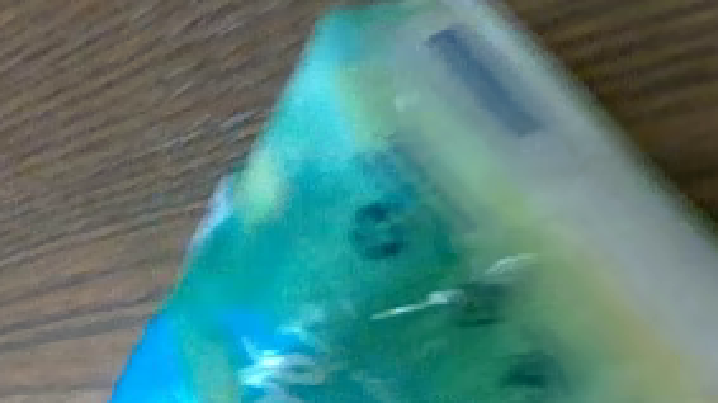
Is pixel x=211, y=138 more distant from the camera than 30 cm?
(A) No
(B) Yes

A

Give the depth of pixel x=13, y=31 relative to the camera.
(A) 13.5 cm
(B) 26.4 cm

A

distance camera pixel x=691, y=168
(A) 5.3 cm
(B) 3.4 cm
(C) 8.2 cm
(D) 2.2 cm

C

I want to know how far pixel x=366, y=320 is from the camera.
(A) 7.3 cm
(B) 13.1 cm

A

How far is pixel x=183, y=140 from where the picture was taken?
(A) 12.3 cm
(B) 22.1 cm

A

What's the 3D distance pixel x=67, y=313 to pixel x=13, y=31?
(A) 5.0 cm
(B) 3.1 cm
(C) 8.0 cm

A

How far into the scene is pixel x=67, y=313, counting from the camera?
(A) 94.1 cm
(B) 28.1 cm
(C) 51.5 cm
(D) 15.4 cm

D

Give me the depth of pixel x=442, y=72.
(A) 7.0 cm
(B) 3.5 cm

A

